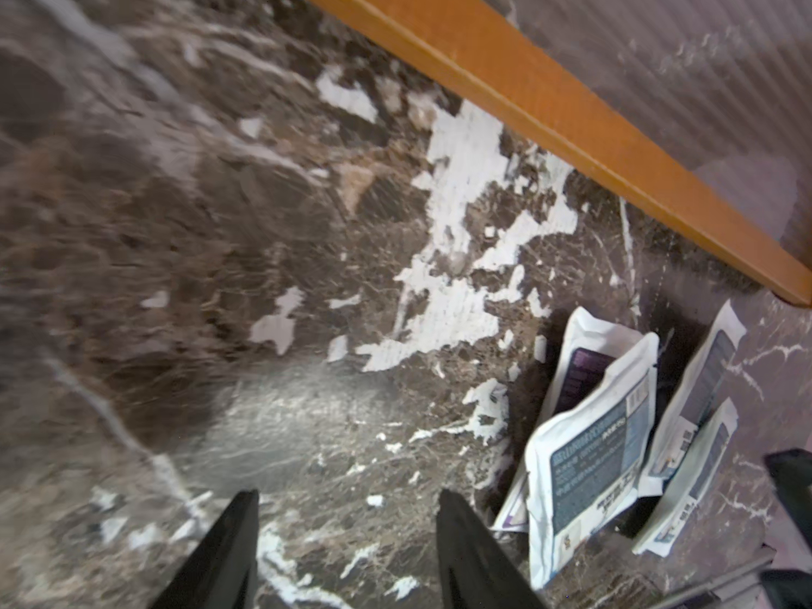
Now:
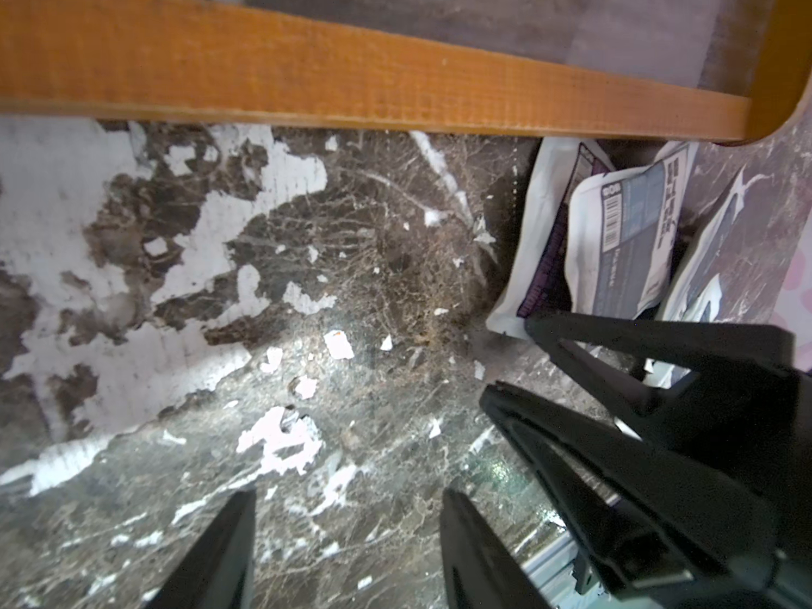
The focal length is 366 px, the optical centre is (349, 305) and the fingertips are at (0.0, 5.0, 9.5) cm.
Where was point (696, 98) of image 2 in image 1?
[787, 259]
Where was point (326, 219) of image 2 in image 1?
[566, 254]
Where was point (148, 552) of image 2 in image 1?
[387, 458]
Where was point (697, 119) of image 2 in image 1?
[787, 275]
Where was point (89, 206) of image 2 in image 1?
[475, 192]
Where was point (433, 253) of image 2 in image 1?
[607, 306]
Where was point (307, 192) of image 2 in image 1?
[564, 231]
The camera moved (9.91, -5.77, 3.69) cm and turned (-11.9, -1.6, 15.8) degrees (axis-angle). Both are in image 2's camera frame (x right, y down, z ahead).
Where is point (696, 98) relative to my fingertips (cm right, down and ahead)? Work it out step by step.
In image 1: (787, 259)
Lens distortion: small
Corrected for the turn = (787, 259) rotated by (11.9, 1.6, -15.8) degrees = (810, 38)
Disparity in x = 810 - 696 = 114 px
Pixels from centre = 810 - 349 = 461 px
Depth = (focal length * move right - pixels from centre * move ahead) / disparity = (366 * 9.91 - 461 * 3.69) / 114 = (3627.06 - 1701.09) / 114 = 1925.97 / 114 = 16.9 cm
Right of the camera ~ 16.1 cm
Down from the camera ~ -9.0 cm
Offset = (right, down, depth) - fingertips = (16.1, -9.0, 16.9) - (0.0, 5.0, 9.5) = (16.1, -14.0, 7.4) cm
If I closed now, would that point be between the fingertips? no
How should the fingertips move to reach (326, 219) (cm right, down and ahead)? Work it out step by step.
In image 1: (566, 254)
Lens distortion: small
Corrected for the turn = (566, 254) rotated by (11.9, 1.6, -15.8) degrees = (561, 107)
Disparity in x = 561 - 326 = 235 px
Pixels from centre = 561 - 349 = 212 px
Depth = (focal length * move right - pixels from centre * move ahead) / disparity = (366 * 9.91 - 212 * 3.69) / 235 = (3627.06 - 782.28) / 235 = 2844.78 / 235 = 12.1 cm
Right of the camera = (x - centre x) * depth / focal length = (326 - 349) * 12.1 / 366 = -0.8 cm
Down from the camera = (y - centre y) * depth / focal length = (219 - 305) * 12.1 / 366 = -2.8 cm
Offset = (right, down, depth) - fingertips = (-0.8, -2.8, 12.1) - (0.0, 5.0, 9.5) = (-0.8, -7.8, 2.6) cm
If I closed now, would that point be between the fingertips? no
